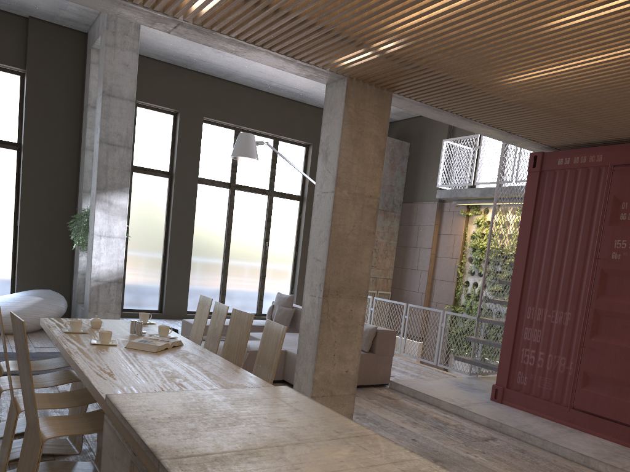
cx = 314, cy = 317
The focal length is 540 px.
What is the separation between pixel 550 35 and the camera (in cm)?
350

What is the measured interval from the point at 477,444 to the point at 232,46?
4.25 m

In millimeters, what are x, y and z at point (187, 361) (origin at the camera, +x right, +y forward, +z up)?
(-866, 3658, -302)

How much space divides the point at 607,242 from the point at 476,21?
329 centimetres

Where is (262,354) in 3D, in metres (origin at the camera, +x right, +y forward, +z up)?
(-0.38, 3.89, -0.27)

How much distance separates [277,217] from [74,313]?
5.11 m

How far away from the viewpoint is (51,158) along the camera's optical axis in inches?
375

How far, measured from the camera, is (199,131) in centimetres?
1120

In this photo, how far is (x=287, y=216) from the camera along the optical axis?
507 inches

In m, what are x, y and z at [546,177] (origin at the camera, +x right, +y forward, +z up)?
(2.74, 6.39, 1.66)

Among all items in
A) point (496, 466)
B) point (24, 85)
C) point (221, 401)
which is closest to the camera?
point (221, 401)

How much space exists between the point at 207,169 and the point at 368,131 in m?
7.42

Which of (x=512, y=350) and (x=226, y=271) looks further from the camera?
(x=226, y=271)

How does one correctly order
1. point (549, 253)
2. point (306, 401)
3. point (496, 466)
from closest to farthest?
point (306, 401) < point (496, 466) < point (549, 253)

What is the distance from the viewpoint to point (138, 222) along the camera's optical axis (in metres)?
11.0

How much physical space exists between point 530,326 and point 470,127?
2.44m

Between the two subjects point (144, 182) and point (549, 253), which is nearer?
point (549, 253)

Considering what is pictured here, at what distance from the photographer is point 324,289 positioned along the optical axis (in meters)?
4.92

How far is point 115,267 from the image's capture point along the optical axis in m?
8.80

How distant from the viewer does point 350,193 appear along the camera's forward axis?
16.1 feet

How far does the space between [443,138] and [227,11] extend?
900cm

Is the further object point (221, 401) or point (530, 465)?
point (530, 465)

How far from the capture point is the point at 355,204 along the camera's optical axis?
16.3 ft
